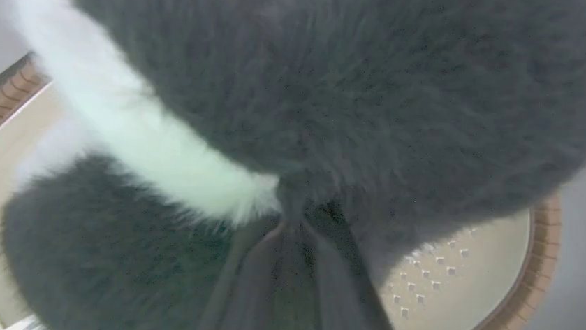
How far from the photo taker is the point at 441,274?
21.6cm

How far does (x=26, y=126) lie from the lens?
0.191 meters

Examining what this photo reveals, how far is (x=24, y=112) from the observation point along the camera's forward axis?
185mm

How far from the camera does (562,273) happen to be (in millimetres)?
306

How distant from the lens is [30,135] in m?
0.195

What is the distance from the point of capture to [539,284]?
161 mm

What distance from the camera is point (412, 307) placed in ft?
0.706

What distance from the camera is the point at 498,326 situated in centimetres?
16.2
